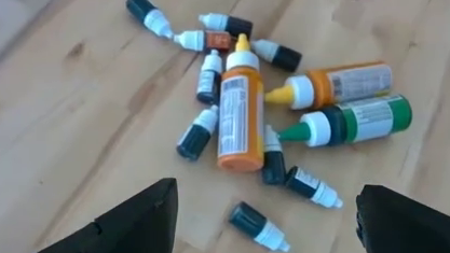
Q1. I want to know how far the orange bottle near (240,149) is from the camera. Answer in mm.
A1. 247

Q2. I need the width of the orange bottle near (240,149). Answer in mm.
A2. 32

